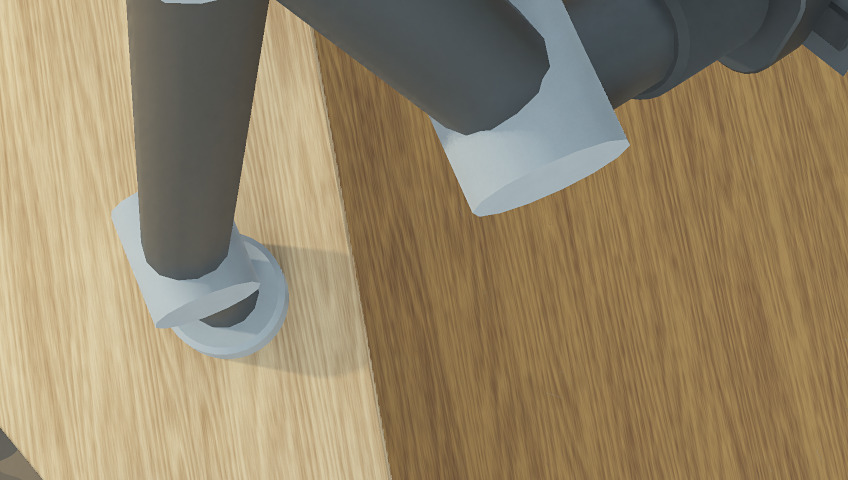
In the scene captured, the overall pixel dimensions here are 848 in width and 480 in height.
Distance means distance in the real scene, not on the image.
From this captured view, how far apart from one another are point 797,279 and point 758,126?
0.181 metres

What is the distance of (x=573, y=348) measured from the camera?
169.8 cm

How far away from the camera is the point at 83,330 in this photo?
3.309ft

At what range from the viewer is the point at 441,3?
46.0 cm

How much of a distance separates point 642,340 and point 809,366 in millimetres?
187

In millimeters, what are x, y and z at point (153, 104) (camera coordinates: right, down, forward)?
(-97, -49, 549)

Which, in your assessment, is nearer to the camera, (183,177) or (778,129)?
(183,177)

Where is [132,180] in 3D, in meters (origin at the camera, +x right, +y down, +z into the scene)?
(-0.196, -0.040, 1.027)

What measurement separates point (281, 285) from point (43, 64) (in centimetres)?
23.3

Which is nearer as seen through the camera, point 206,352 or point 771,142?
point 206,352

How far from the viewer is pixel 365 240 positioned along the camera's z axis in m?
1.721

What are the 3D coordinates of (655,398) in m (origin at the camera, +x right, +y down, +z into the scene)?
(0.256, 0.175, 1.687)

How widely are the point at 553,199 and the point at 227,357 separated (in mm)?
796

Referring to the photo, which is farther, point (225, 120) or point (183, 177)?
point (183, 177)

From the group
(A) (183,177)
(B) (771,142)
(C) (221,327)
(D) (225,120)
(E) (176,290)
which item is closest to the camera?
(D) (225,120)

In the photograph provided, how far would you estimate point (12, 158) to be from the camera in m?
1.030

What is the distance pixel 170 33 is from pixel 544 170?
0.134 metres

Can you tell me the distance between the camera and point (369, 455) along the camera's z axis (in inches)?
39.09

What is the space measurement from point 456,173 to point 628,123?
1232 millimetres

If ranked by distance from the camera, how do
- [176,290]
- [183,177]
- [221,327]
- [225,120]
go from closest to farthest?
[225,120], [183,177], [176,290], [221,327]

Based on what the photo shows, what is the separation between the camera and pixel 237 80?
0.526 meters

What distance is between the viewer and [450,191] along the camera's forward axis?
1731 millimetres

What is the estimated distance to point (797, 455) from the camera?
1676 millimetres
